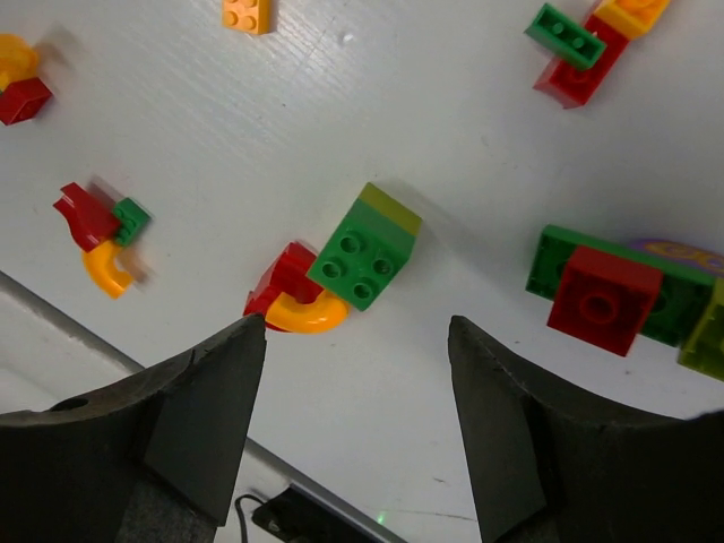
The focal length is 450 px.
> How far is pixel <318, 76> from where the picture was taken, in centimetres? Roughly is fine. Don't use digits.
nineteen centimetres
> How far is the green cube at pixel <364, 252> from where the picture was taken, in centimetres? Roughly is fine. Don't use digits.
eighteen centimetres
> How far is the orange arch at pixel <296, 307> from where the picture was taken, in centimetres? Roughly is fine. Don't use digits.
twenty-three centimetres
